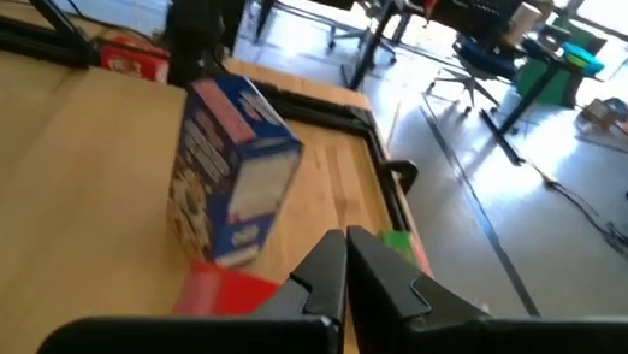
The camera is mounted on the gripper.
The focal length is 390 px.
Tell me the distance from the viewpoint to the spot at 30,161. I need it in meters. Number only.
0.30

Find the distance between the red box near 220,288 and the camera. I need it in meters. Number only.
0.14

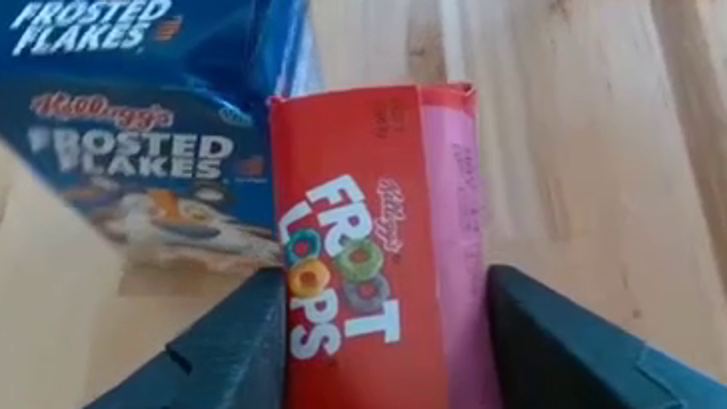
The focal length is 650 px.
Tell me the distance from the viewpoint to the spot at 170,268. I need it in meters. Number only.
0.22

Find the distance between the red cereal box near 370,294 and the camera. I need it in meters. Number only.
0.09

